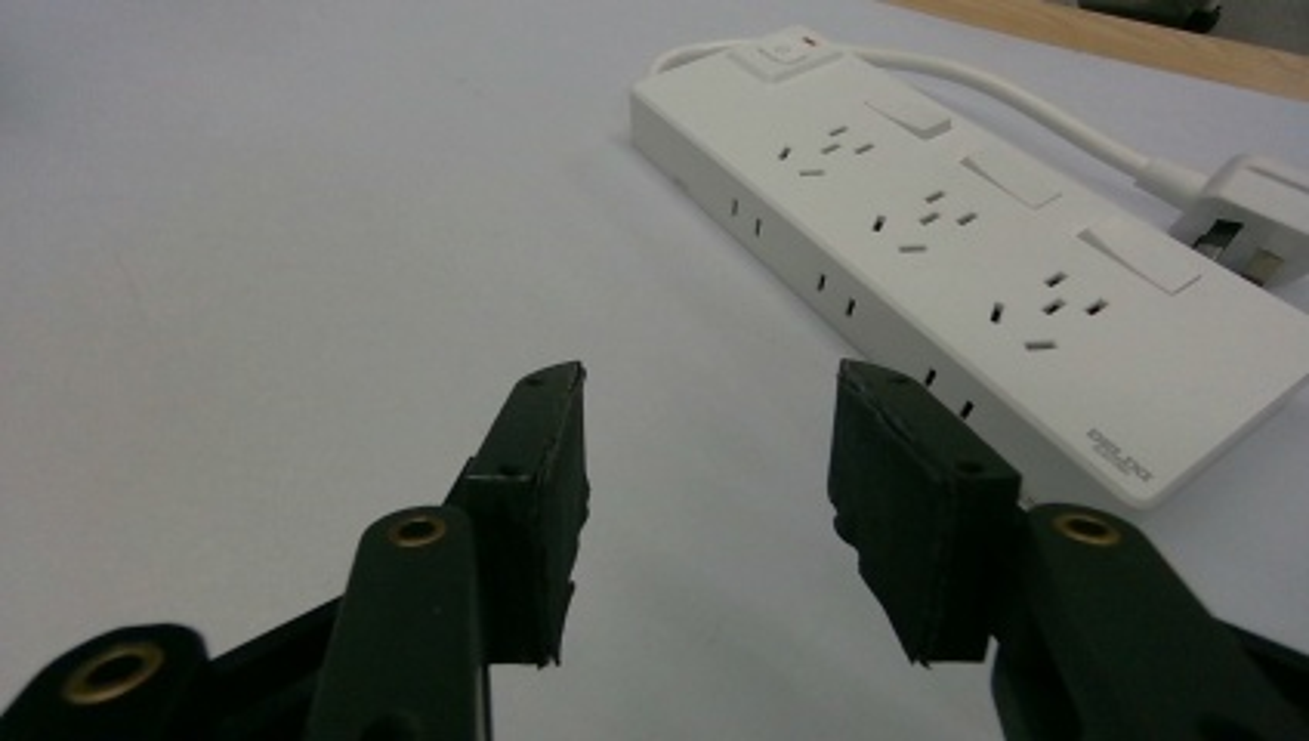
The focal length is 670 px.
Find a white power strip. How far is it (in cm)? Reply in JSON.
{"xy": [1109, 356], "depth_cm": 16.7}
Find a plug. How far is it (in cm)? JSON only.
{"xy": [1242, 223], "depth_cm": 19.8}
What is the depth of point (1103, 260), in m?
0.188
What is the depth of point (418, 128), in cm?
28.9
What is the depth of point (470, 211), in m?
0.252
